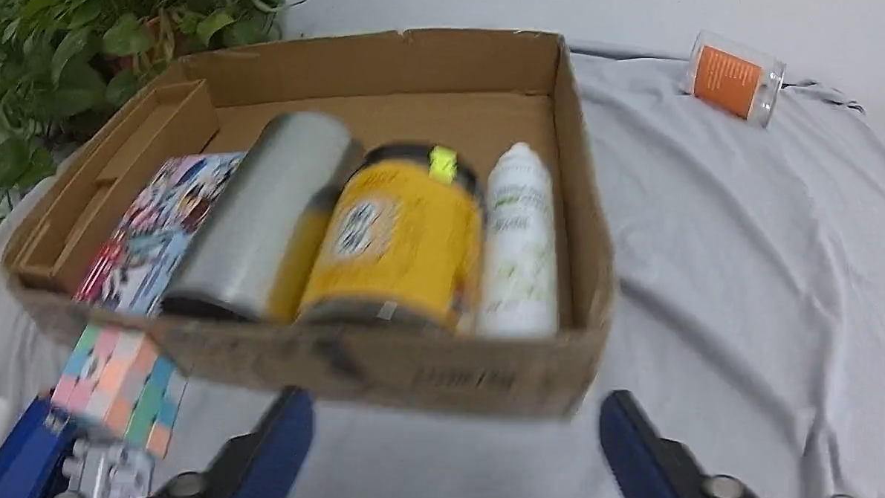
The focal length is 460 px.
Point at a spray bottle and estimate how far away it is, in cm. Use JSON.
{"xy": [522, 244], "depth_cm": 24.9}
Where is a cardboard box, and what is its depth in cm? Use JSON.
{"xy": [422, 378], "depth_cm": 20.7}
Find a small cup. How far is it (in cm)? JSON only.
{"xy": [734, 76], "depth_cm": 39.4}
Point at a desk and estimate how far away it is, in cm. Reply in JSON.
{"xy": [785, 312], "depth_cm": 24.7}
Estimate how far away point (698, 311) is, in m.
0.258
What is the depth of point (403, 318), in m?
0.192
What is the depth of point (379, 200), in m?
0.222
